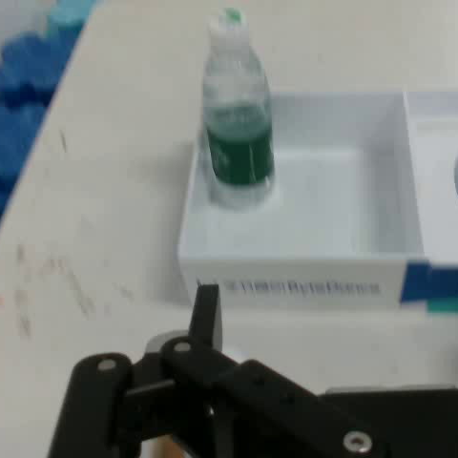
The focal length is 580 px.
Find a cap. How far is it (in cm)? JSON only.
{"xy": [228, 32], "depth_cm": 43.4}
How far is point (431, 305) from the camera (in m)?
0.490
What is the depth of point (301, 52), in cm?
72.8
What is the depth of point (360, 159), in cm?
60.7
